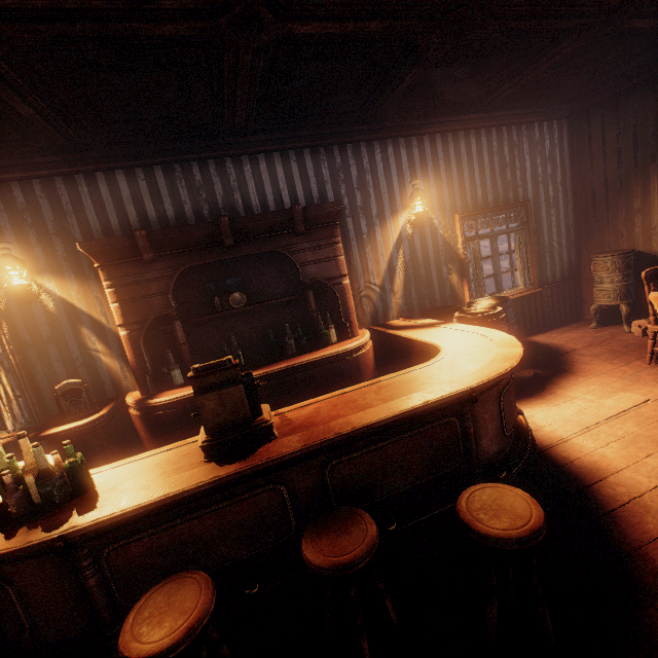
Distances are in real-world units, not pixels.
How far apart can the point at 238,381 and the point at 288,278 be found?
9.21 feet

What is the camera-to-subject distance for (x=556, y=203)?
20.2 ft

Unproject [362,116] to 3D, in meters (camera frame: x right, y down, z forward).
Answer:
(0.46, -2.94, 4.55)

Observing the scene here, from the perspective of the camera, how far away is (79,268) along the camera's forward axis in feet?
13.4

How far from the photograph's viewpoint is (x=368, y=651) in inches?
64.7

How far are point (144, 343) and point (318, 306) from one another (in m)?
2.36

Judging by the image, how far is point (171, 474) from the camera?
6.90 ft

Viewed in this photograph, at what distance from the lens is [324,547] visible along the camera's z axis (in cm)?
165

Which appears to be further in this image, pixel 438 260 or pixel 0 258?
pixel 438 260

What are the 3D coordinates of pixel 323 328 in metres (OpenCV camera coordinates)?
(-0.08, -0.01, 4.58)

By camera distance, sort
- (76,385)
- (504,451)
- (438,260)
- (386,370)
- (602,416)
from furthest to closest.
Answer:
(438,260) > (386,370) > (76,385) > (602,416) > (504,451)

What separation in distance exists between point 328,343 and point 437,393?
234cm

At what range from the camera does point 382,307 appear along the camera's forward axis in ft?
17.6

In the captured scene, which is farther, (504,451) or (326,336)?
(326,336)

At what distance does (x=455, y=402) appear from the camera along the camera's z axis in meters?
2.55

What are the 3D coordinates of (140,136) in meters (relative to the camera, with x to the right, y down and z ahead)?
(-2.18, -2.23, 3.80)

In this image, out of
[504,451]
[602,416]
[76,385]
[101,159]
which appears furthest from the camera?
[101,159]

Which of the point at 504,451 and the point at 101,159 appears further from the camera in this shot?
the point at 101,159

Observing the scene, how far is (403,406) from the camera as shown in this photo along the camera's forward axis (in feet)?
7.63

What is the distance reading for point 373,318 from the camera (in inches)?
210

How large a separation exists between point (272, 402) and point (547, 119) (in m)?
6.69

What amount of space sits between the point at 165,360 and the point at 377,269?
11.1ft

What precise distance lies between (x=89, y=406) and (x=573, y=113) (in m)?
8.75
